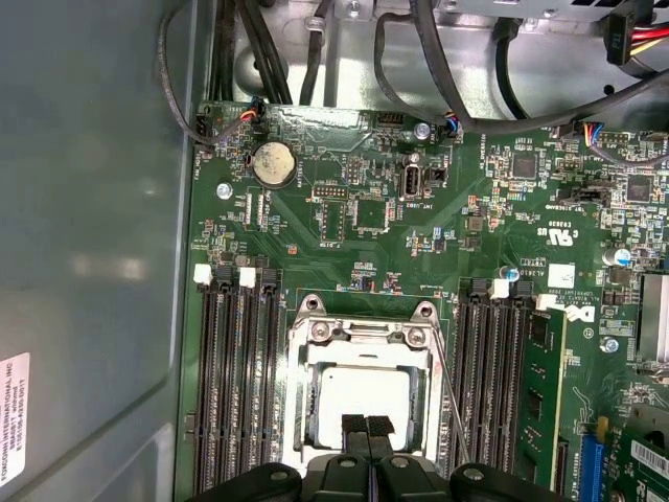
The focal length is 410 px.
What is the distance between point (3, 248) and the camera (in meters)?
0.092

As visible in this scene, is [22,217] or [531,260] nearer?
[22,217]

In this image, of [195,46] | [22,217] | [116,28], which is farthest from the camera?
[195,46]

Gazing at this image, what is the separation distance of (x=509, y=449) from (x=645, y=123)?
183 millimetres

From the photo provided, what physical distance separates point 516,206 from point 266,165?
0.408ft

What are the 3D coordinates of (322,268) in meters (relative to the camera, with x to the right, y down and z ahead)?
(-0.006, 0.006, 0.203)

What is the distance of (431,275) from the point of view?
204 millimetres

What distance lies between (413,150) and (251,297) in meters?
0.107

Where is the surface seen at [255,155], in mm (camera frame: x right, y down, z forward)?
(-38, -48, 197)

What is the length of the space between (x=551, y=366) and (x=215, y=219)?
0.168 metres

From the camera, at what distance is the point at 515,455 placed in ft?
0.653

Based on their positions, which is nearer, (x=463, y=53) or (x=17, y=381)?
(x=17, y=381)

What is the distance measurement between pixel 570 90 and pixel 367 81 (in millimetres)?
108

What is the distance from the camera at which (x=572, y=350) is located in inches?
8.06

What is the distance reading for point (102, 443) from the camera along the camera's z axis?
0.458ft

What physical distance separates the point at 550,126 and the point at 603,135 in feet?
0.101

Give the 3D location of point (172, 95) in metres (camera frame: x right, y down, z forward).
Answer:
(-0.065, -0.065, 0.166)

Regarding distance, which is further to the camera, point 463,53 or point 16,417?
point 463,53

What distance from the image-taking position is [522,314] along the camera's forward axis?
0.197 m

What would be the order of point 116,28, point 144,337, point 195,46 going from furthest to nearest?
1. point 195,46
2. point 144,337
3. point 116,28

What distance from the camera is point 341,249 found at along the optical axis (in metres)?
0.203

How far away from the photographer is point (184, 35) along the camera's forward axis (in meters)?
0.185

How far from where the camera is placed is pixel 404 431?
19.6 centimetres
